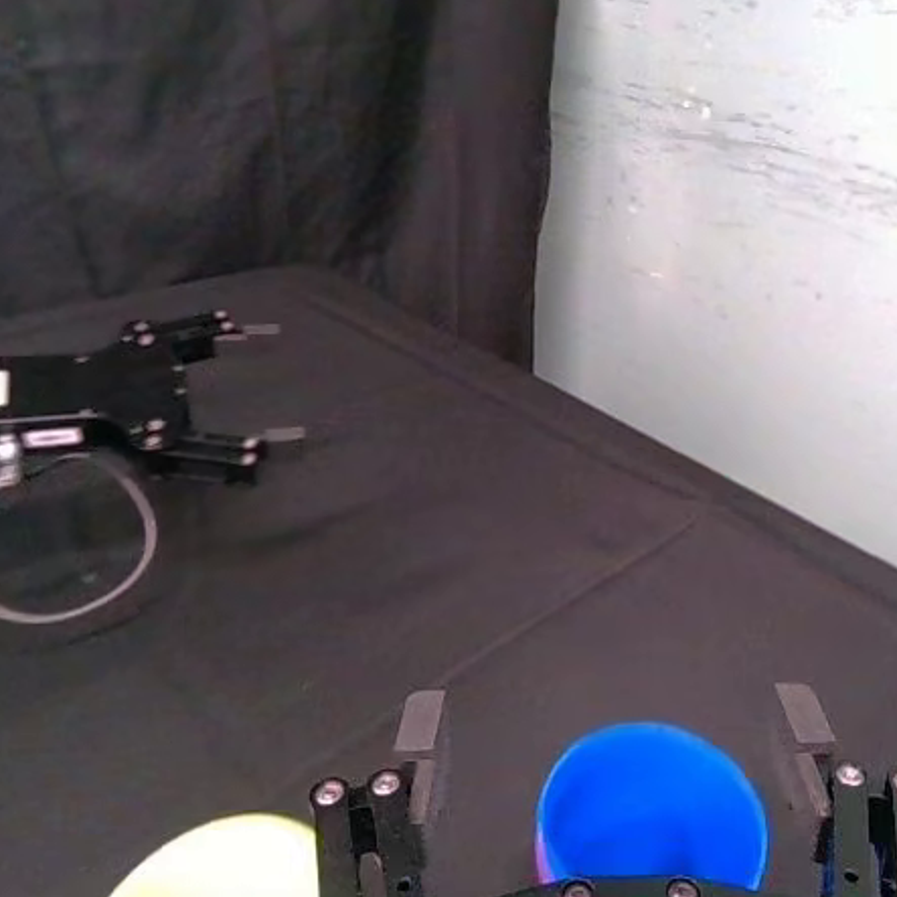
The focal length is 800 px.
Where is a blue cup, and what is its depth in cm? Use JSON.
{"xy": [642, 798], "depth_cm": 27.2}
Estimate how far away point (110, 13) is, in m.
0.658
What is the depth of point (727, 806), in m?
0.253
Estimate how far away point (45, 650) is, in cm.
38.2
